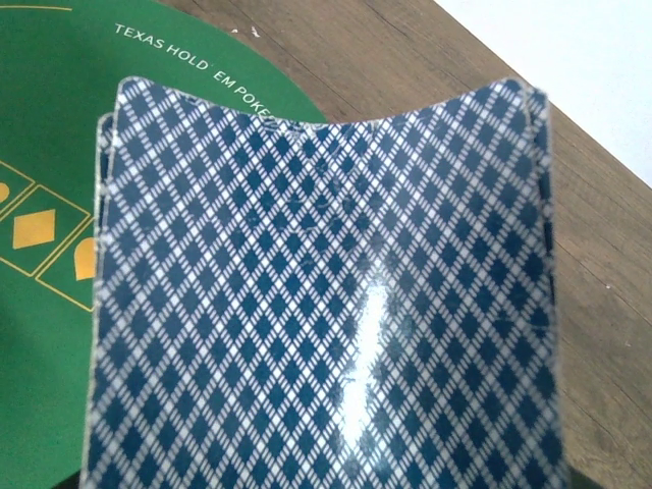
### Less than 24cm between the lens and the point at (578, 253)? Return a boolean.
false

### Range to the point at (109, 107)?
31.8cm

### Quick one: depth of the point at (572, 277)?
37.4cm

### From this vantage point, how far off is the point at (599, 454)?
31.1cm

### Could you estimate how far the point at (628, 180) is from the camera?
45.2cm

### Give me the depth of the point at (49, 140).
29.5cm

### Range to the point at (362, 71)?
41.1cm

